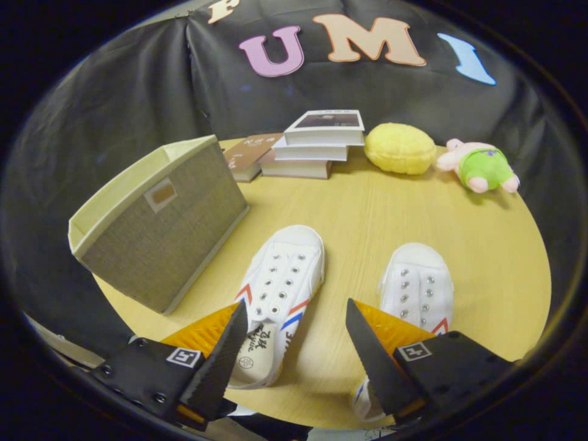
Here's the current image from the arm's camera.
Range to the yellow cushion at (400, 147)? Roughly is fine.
Roughly 0.35 metres
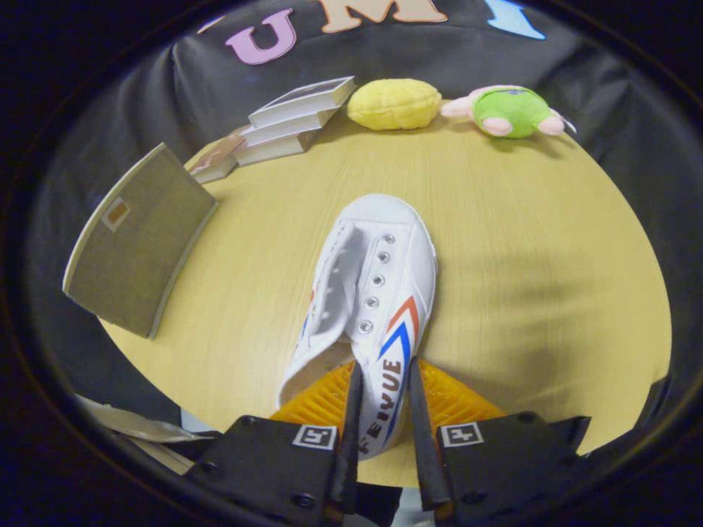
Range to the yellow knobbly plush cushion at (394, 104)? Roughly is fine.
Roughly 0.30 metres
